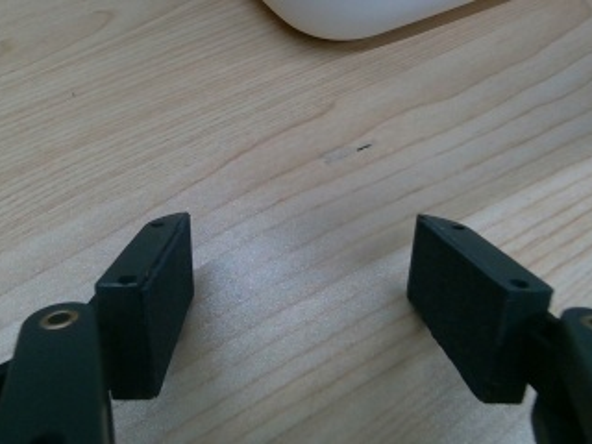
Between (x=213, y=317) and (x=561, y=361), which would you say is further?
(x=213, y=317)

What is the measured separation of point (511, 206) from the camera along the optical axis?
0.416ft

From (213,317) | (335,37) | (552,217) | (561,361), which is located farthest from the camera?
(335,37)

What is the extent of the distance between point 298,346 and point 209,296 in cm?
2.6

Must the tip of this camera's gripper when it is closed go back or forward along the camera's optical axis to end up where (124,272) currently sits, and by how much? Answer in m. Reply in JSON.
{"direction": "back", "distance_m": 0.048}

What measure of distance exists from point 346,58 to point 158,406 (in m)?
0.14

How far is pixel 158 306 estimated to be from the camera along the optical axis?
68 mm

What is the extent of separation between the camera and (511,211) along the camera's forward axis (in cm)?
12.6

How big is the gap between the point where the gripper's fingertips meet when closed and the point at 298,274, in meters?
0.008

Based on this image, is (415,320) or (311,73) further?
(311,73)

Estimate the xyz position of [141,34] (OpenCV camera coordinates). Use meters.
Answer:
(-0.063, -0.076, 0.156)

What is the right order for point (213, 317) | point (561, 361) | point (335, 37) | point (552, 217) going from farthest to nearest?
point (335, 37) > point (552, 217) > point (213, 317) > point (561, 361)

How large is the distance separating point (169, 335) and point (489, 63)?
15.5cm

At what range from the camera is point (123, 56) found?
0.15 metres

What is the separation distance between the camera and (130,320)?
0.206 ft

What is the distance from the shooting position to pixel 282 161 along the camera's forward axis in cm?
12.9

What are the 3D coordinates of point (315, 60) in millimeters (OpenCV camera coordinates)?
(7, -62, 155)

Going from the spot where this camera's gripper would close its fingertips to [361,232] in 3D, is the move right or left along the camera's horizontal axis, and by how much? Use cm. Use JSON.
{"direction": "right", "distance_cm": 1.8}

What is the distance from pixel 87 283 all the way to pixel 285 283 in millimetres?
54

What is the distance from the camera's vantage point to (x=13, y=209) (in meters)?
0.11

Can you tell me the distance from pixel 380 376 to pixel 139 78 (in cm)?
12.8

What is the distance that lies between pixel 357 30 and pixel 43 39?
0.12 meters

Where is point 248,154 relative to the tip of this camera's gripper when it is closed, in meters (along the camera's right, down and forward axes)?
(-0.016, -0.028, 0.017)

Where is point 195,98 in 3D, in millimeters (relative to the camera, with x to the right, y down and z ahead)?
(-36, -44, 140)

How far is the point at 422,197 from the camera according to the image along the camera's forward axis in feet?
0.41

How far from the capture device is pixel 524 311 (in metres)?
0.07

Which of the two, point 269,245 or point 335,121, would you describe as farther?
point 335,121
